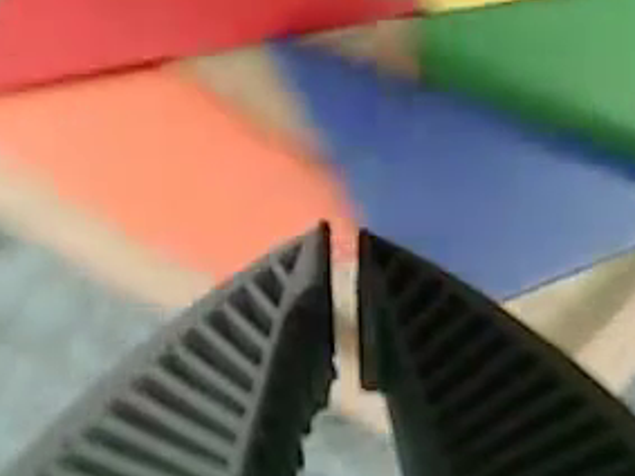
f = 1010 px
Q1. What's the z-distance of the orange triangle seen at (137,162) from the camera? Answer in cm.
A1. The depth of the orange triangle seen at (137,162) is 15 cm.

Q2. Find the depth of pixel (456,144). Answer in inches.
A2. The camera is separated from pixel (456,144) by 6 in.

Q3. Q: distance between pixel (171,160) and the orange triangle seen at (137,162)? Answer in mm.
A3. The distance from pixel (171,160) to the orange triangle seen at (137,162) is 5 mm.

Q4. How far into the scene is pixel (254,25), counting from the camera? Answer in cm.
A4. Pixel (254,25) appears at a camera distance of 14 cm.

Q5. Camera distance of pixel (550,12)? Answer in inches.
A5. The distance from the camera to pixel (550,12) is 5 in.

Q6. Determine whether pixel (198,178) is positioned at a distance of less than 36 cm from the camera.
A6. Yes

